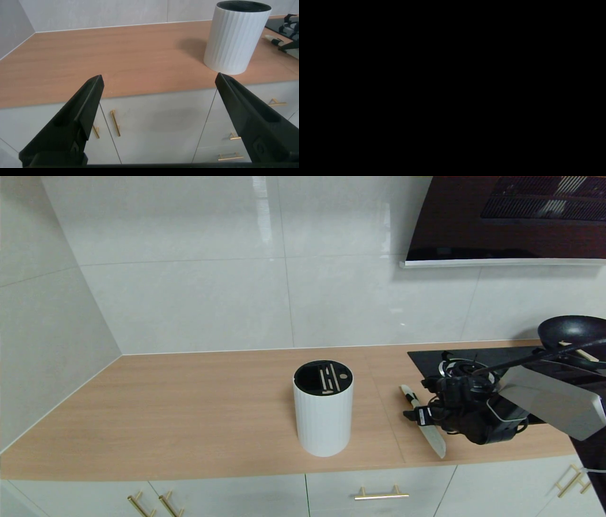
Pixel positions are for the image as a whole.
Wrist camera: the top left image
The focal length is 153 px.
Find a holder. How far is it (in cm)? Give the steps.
Position in the image: (238, 37)
Edges: (210, 30), (257, 42)
Size in pixels = √((257 - 210)² + (42 - 30)²) = 49 px
True size ≈ 12.9 cm
Distance from the camera = focal length · true size / size in pixels = 153 · 12.9 / 49 = 40.3 cm
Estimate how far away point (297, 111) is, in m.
0.66
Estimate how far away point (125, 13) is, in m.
0.84
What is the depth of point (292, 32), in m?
0.72
